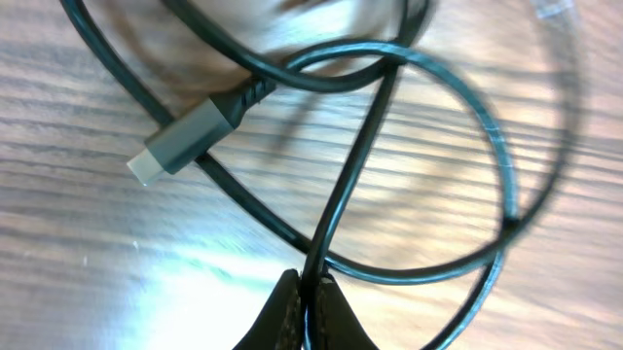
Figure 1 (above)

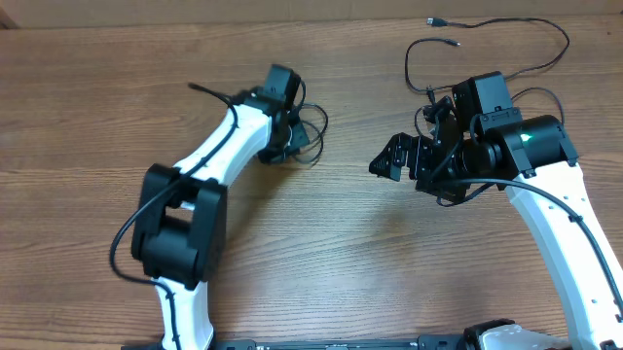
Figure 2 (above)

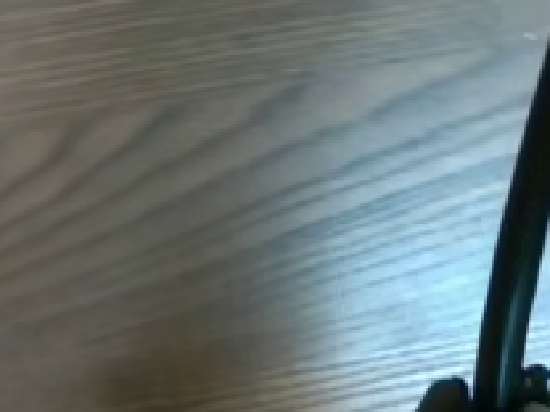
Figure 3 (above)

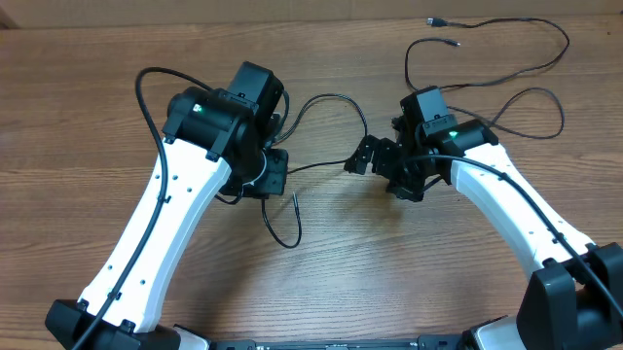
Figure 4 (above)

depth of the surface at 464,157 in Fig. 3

12.5 inches

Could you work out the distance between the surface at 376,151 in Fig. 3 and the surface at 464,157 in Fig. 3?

1.3 inches

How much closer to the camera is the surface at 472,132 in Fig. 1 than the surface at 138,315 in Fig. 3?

8.7 inches

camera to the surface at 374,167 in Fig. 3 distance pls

12.8 inches

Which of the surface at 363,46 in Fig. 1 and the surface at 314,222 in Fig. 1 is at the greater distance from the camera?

the surface at 314,222 in Fig. 1

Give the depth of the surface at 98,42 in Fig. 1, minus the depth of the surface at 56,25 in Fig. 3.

-8.4 inches

